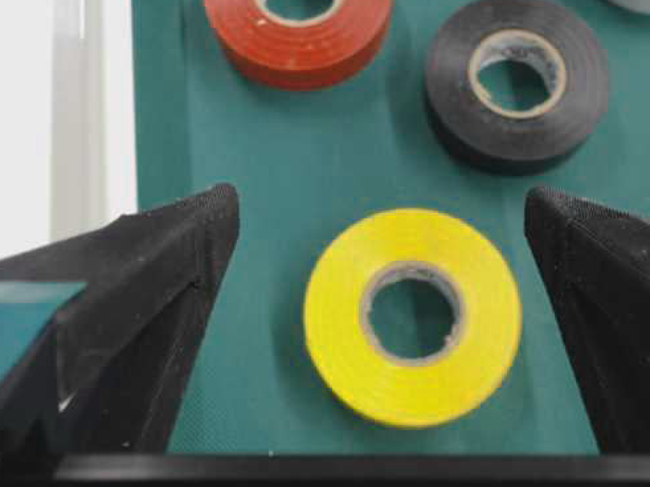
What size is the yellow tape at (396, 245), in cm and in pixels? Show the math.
Real size ≈ 7.4 cm
Edges: (413, 209), (413, 426)
Apparent size = 426 - 209 = 217 px
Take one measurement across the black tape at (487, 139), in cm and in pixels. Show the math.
Real size ≈ 6.8 cm
Edges: (426, 83), (608, 83)
Apparent size = 608 - 426 = 182 px
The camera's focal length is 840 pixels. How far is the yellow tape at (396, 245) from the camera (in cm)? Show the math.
Distance = focal length × real size / apparent size = 840 × 7.4 / 217 = 28.6 cm
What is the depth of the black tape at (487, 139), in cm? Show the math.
Distance = focal length × real size / apparent size = 840 × 6.8 / 182 = 31.4 cm
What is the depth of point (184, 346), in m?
0.137
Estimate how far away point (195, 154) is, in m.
0.325
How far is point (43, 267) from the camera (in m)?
0.098
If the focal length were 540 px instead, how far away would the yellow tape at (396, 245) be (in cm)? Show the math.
Distance = focal length × real size / apparent size = 540 × 7.4 / 217 = 18.4 cm
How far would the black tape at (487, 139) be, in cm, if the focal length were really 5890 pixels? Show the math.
Distance = focal length × real size / apparent size = 5890 × 6.8 / 182 = 220.1 cm
